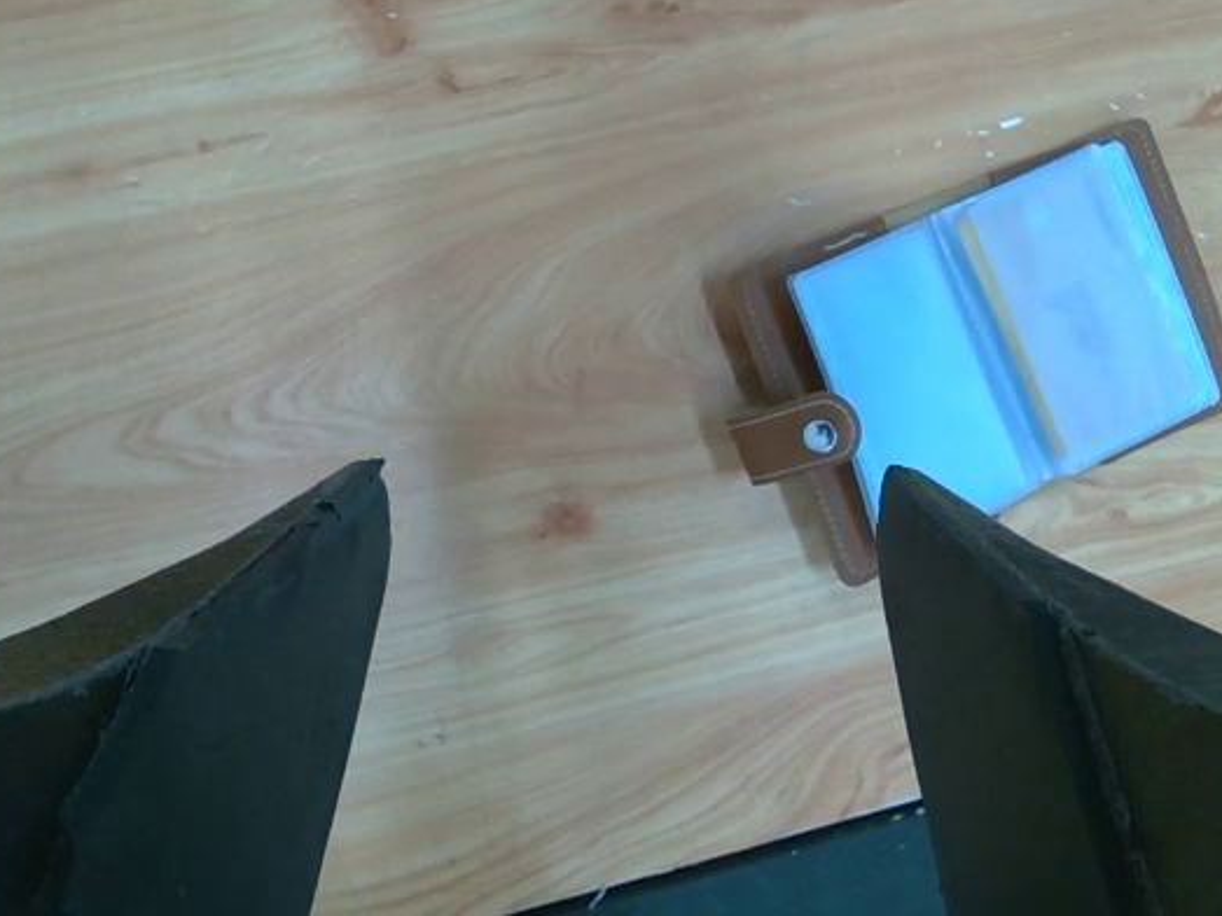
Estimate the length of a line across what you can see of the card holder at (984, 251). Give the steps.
Physical size ≈ 9.8 cm
Edge pixels: (910, 206), (1027, 492)
Size in pixels = √((1027 - 910)² + (492 - 206)²) = 309 px
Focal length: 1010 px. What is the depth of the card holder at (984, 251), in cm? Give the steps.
Depth = focal length × physical size / size in pixels = 1010 × 9.8 / 309 = 32.0 cm
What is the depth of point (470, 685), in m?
0.310
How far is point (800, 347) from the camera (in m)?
0.309
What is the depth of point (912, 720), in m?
0.131
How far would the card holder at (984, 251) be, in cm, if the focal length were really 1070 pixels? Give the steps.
Depth = focal length × physical size / size in pixels = 1070 × 9.8 / 309 = 33.9 cm
